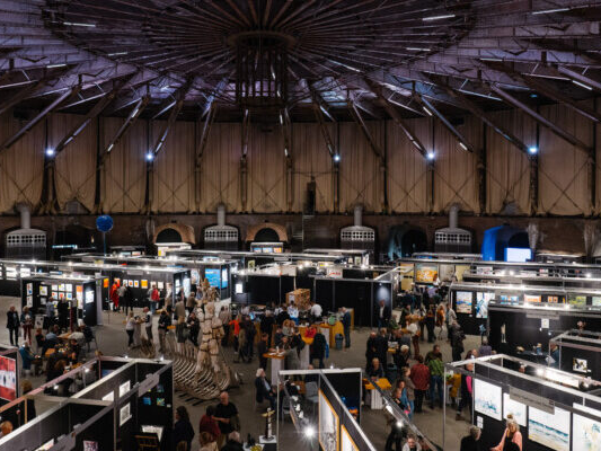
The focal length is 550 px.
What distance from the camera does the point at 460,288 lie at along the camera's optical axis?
20.2 meters

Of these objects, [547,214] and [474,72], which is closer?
[474,72]

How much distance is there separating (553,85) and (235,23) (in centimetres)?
1890

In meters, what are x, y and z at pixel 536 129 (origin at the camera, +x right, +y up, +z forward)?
(13.96, 5.73, 33.94)

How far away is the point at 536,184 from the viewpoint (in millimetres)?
33880

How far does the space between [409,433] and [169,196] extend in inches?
1334

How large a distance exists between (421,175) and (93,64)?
2294cm

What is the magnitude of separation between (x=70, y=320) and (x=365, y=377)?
37.9 ft

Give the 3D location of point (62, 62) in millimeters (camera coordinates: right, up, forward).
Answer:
(-9964, 6825, 22621)

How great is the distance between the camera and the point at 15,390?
11.2 metres

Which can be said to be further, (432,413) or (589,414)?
(432,413)

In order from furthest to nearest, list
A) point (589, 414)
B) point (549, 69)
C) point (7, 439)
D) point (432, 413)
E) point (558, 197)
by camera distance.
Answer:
1. point (558, 197)
2. point (549, 69)
3. point (432, 413)
4. point (589, 414)
5. point (7, 439)

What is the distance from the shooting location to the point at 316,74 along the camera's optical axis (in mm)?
25976

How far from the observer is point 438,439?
1126cm

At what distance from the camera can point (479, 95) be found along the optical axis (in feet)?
101

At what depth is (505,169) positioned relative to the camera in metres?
35.3

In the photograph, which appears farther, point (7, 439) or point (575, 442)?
point (575, 442)

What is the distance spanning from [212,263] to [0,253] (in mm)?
15932

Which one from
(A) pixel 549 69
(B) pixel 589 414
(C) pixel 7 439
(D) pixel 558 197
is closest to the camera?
(C) pixel 7 439

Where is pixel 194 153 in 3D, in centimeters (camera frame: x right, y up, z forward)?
(-776, 523, 4008)

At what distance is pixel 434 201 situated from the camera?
3810 cm

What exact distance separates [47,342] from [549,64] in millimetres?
20608

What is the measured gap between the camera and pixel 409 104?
116 ft
